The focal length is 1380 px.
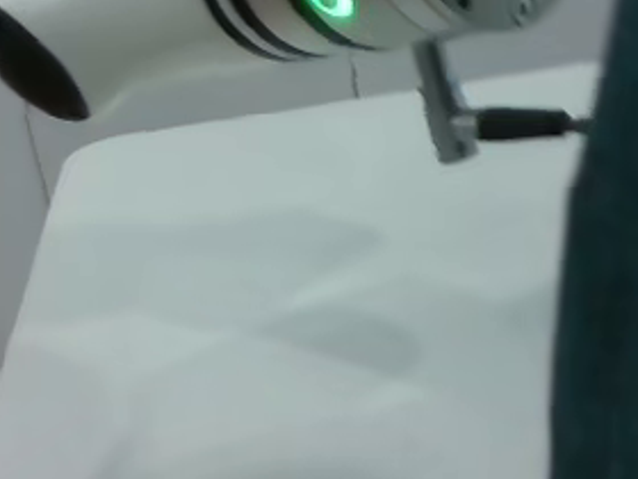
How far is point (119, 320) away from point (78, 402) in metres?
0.062

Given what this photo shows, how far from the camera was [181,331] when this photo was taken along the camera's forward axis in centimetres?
50.9

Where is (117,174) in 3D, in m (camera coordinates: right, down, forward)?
(-0.100, -0.032, 0.678)

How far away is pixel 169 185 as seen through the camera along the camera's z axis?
2.152 ft

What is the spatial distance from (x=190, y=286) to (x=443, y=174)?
144 millimetres

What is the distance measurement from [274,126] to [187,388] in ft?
0.909

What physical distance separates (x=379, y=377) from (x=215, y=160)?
0.247 meters

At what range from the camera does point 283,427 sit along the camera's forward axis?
43.9cm

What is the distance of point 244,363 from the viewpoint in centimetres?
48.1

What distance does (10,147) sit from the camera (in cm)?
174.1

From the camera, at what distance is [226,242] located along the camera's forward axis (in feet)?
1.912

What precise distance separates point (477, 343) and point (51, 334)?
16.2cm

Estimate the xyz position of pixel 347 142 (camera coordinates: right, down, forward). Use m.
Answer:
(0.014, -0.048, 0.687)

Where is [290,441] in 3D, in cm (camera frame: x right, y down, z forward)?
(-0.9, 6.3, 43.1)

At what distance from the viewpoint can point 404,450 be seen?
41.9 centimetres

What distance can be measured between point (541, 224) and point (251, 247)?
12.0 cm

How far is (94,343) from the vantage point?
0.509 m

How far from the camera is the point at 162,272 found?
0.562m
